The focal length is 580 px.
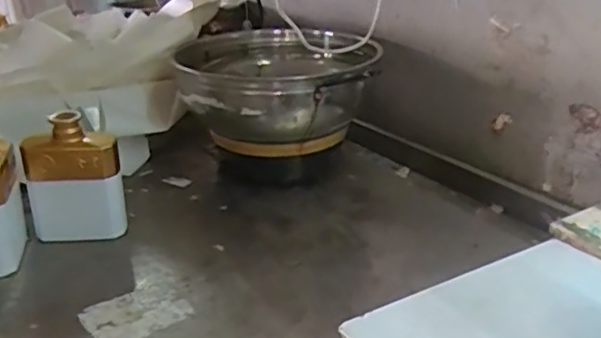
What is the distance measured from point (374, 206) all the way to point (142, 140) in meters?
0.377

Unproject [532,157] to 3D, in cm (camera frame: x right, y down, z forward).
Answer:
(32.0, -1.5, 79.4)

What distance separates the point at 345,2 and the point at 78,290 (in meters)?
0.703

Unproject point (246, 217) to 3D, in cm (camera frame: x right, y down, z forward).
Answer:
(-7.6, 6.9, 80.6)

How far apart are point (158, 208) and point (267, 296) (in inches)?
9.79

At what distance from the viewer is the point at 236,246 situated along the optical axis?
2.455 feet

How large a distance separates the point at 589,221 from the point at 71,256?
1.941ft

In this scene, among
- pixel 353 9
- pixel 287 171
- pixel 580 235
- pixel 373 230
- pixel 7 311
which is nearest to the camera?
pixel 580 235

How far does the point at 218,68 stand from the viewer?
920 millimetres

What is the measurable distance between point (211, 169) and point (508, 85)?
1.457 ft

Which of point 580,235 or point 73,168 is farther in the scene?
point 73,168

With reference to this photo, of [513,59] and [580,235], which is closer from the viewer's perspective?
[580,235]

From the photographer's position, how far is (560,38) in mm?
703

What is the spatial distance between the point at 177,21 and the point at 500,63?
0.487m

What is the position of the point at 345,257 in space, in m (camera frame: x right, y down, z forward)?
(0.056, 0.110, 0.718)

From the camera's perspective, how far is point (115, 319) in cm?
60.9

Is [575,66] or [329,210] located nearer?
[575,66]

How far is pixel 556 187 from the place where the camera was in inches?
30.55

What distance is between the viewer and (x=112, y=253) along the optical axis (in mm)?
729

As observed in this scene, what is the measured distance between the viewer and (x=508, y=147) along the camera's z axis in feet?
2.672

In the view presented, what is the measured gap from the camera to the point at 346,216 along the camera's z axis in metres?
0.797

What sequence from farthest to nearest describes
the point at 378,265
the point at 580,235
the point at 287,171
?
the point at 287,171, the point at 378,265, the point at 580,235

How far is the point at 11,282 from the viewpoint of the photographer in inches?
26.75
